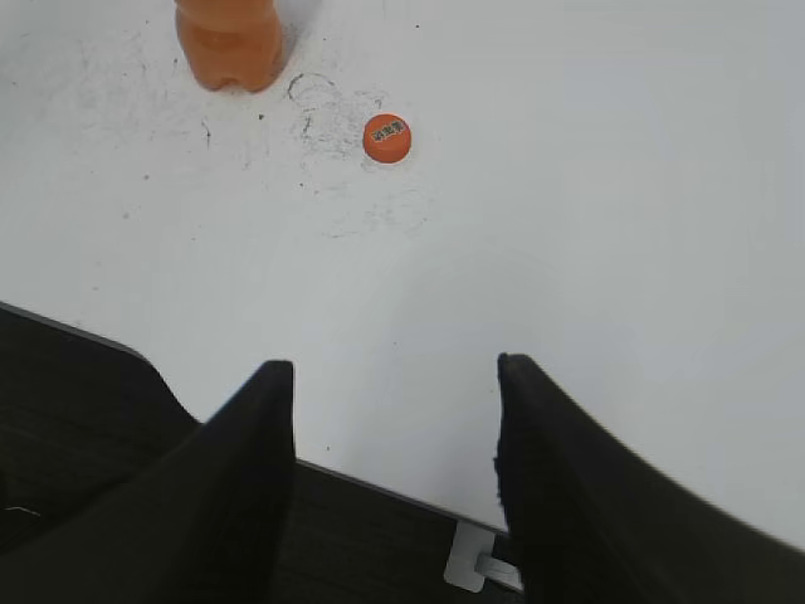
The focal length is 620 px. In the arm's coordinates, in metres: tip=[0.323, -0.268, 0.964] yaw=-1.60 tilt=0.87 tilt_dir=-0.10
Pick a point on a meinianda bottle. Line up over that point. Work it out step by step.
Meinianda bottle: at (229, 43)
Where the gripper would land: (339, 550)
Error right in the image ≈ -0.079 m
Error up in the image ≈ 0.241 m
Image right, in the arm's axes = (cos(yaw), sin(yaw)) = (cos(-1.60), sin(-1.60)) = (-0.029, -1.000)
Image up, in the arm's axes = (-sin(yaw), cos(yaw)) = (1.000, -0.029)
Move = error right · image right + error up · image up = -0.079 · (-0.029, -1.000) + 0.241 · (1.000, -0.029) = (0.243, 0.072) m
Target = tip + move = (0.323, -0.268) + (0.243, 0.072) = (0.566, -0.196) m
Distance to move = √(0.243² + 0.072²) = 0.253 m
Already lined up (within 0.02 m)? 0.253 ≥ 0.02, so no
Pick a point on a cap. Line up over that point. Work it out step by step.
Cap: at (388, 137)
Where the gripper would land: (339, 550)
Error right in the image ≈ 0.012 m
Error up in the image ≈ 0.204 m
Image right, in the arm's axes = (cos(yaw), sin(yaw)) = (cos(-1.60), sin(-1.60)) = (-0.029, -1.000)
Image up, in the arm's axes = (-sin(yaw), cos(yaw)) = (1.000, -0.029)
Move = error right · image right + error up · image up = 0.012 · (-0.029, -1.000) + 0.204 · (1.000, -0.029) = (0.204, -0.018) m
Target = tip + move = (0.323, -0.268) + (0.204, -0.018) = (0.527, -0.286) m
Distance to move = √(0.204² + (-0.018)²) = 0.205 m
Already lined up (within 0.02 m)? 0.205 ≥ 0.02, so no
